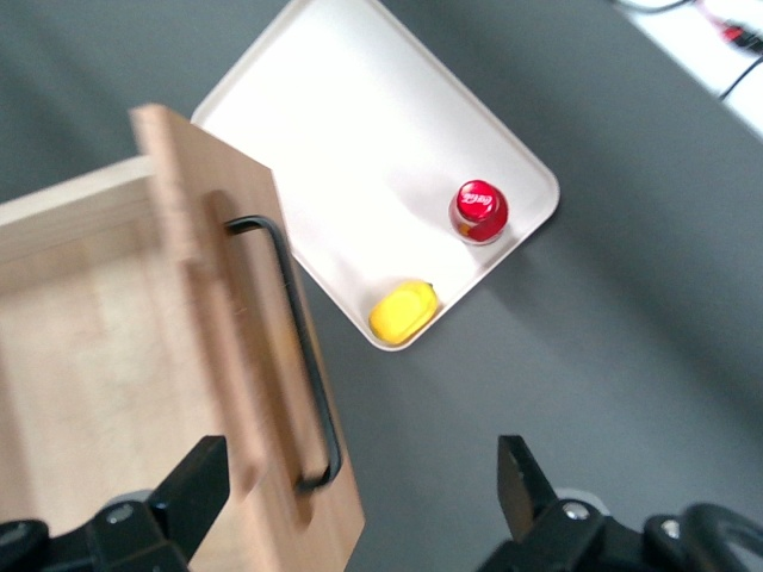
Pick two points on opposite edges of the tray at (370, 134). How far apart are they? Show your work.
Real size ≈ 39.1 cm
Edges: (259, 39), (481, 279)
Apparent size = √((481 - 259)² + (279 - 39)²) = 327 px
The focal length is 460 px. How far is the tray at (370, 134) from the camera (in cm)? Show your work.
Distance from the camera = focal length × real size / apparent size = 460 × 39.1 / 327 = 55.0 cm
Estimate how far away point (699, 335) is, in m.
0.472
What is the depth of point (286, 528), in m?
0.253
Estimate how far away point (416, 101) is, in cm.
52.0
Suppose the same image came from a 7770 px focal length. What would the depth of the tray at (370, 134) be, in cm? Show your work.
Distance from the camera = focal length × real size / apparent size = 7770 × 39.1 / 327 = 929.1 cm
